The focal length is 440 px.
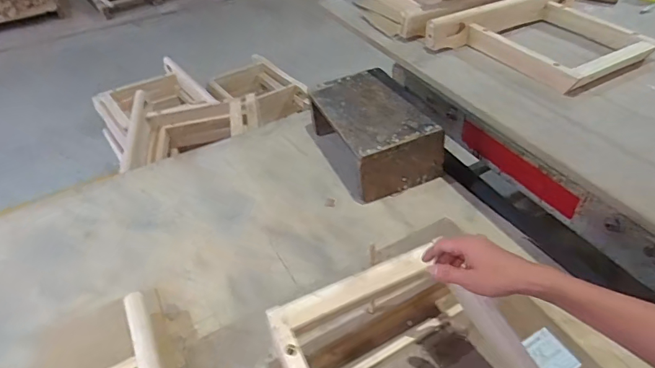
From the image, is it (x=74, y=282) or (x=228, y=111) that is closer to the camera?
(x=74, y=282)

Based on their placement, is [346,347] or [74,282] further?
[74,282]

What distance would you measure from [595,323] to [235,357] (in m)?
0.539

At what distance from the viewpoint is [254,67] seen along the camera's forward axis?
84.80 inches

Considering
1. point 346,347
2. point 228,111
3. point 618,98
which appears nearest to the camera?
point 346,347

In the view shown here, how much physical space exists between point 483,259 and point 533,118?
38.2 centimetres

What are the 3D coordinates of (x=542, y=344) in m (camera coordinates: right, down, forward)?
(0.359, 0.268, 0.706)

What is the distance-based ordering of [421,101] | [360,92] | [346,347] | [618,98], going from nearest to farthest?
[346,347] → [618,98] → [360,92] → [421,101]

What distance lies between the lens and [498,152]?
981mm

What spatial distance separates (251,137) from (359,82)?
33.3 cm

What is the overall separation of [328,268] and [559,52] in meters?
0.732

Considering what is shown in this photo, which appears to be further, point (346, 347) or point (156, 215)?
point (156, 215)

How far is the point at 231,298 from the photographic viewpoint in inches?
32.68

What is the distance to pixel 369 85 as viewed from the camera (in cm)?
109.6

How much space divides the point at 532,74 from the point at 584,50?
0.774ft

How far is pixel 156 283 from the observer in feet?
2.882

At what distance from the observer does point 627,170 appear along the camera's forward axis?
2.093 feet

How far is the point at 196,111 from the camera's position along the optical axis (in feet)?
4.623

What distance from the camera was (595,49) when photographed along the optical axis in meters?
0.991

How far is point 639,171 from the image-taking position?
25.09 inches

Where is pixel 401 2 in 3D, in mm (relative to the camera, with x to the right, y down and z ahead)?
(199, -485, 1147)

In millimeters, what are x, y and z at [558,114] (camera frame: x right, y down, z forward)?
(432, -129, 782)

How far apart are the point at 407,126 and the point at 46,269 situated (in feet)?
2.625
